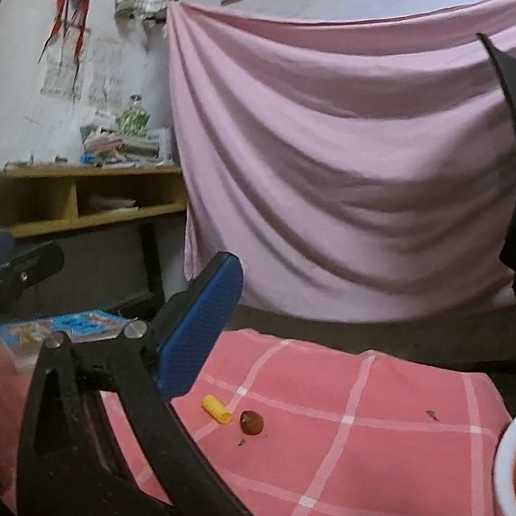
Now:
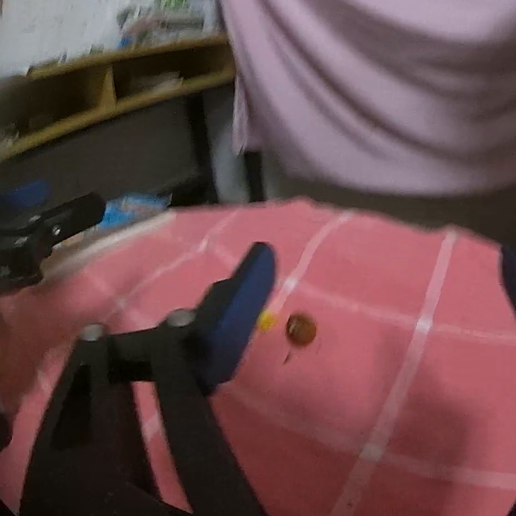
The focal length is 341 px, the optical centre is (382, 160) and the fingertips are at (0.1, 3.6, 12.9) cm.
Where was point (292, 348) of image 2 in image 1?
[245, 435]
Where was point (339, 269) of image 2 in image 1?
[281, 381]
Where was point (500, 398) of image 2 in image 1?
[412, 466]
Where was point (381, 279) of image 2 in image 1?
[313, 388]
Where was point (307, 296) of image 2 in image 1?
[255, 401]
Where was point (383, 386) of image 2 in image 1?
[316, 460]
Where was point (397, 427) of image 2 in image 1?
[327, 486]
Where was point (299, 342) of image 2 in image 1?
[250, 433]
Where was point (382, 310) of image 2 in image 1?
[315, 409]
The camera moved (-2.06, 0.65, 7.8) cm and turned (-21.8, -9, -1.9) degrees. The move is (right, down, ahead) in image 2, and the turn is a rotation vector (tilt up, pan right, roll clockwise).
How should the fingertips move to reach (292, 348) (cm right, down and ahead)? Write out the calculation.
Match in image 1: (245, 435)
Lens distortion: too large to triangulate
Depth by eye ~ 18.6 cm
Right of the camera ~ -5.7 cm
Down from the camera ~ 11.8 cm
Offset = (right, down, depth) - fingertips = (-5.7, 11.8, 18.6) - (0.1, 3.6, 12.9) = (-5.8, 8.2, 5.7) cm
Between the fingers? no
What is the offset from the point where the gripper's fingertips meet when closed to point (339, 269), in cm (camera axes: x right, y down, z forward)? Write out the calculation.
Match in image 1: (281, 381)
Lens distortion: too large to triangulate
Depth by eye ~ 25.4 cm
Right of the camera ~ -3.4 cm
Down from the camera ~ 8.5 cm
Offset = (right, down, depth) - fingertips = (-3.4, 8.5, 25.4) - (0.1, 3.6, 12.9) = (-3.5, 4.9, 12.5) cm
Between the fingers? no
